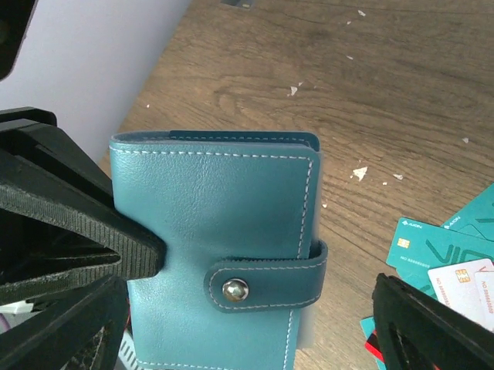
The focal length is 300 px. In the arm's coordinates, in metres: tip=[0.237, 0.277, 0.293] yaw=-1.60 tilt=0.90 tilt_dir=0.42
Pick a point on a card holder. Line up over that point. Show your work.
Card holder: pixel (228, 198)
Where the gripper would land: (277, 293)
Error right in the image: about -0.007 m
Error up in the image: about 0.032 m
Image right, in the arm's axes = (cos(yaw), sin(yaw)) = (cos(-1.60), sin(-1.60)) = (-0.029, -1.000)
Image up, in the arm's axes = (-sin(yaw), cos(yaw)) = (1.000, -0.029)
Move = error right * image right + error up * image up = -0.007 * (-0.029, -1.000) + 0.032 * (1.000, -0.029) = (0.032, 0.006) m
Goal = tip + move = (0.237, 0.277) + (0.032, 0.006) = (0.269, 0.283) m
Length of the move = sqrt(0.032^2 + 0.006^2) = 0.033 m
Already lined up (within 0.02 m)? 0.033 >= 0.02, so no
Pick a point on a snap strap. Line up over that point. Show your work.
Snap strap: pixel (239, 285)
Where the gripper would land: (277, 293)
Error right in the image: about -0.011 m
Error up in the image: about 0.003 m
Image right, in the arm's axes = (cos(yaw), sin(yaw)) = (cos(-1.60), sin(-1.60)) = (-0.029, -1.000)
Image up, in the arm's axes = (-sin(yaw), cos(yaw)) = (1.000, -0.029)
Move = error right * image right + error up * image up = -0.011 * (-0.029, -1.000) + 0.003 * (1.000, -0.029) = (0.003, 0.011) m
Goal = tip + move = (0.237, 0.277) + (0.003, 0.011) = (0.240, 0.288) m
Length of the move = sqrt(0.003^2 + 0.011^2) = 0.011 m
Already lined up (within 0.02 m)? 0.011 < 0.02, so yes
